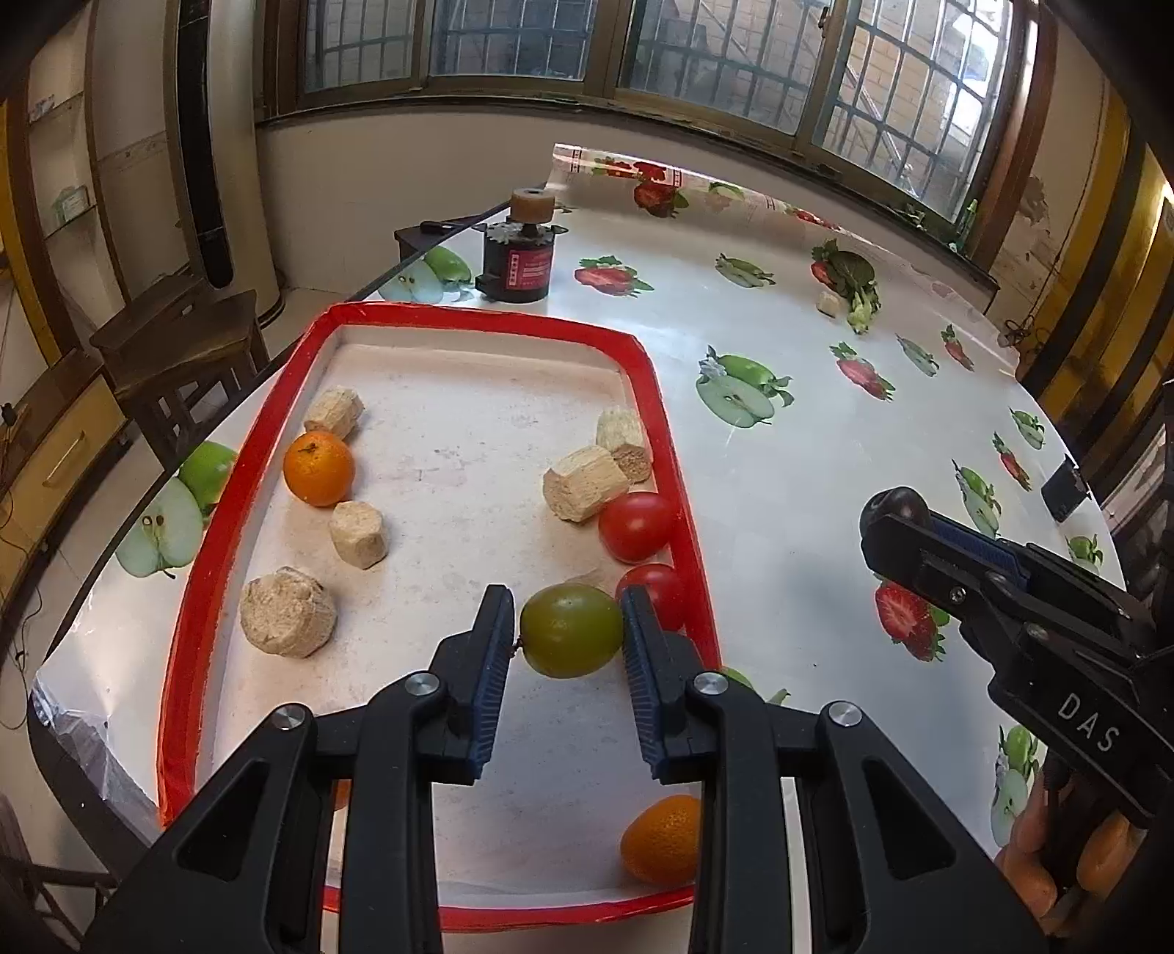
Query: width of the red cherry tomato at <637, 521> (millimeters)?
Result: 35
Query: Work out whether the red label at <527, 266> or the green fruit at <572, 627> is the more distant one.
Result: red label
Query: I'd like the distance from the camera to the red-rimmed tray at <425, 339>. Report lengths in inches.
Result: 10.7
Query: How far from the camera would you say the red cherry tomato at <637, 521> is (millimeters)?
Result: 193
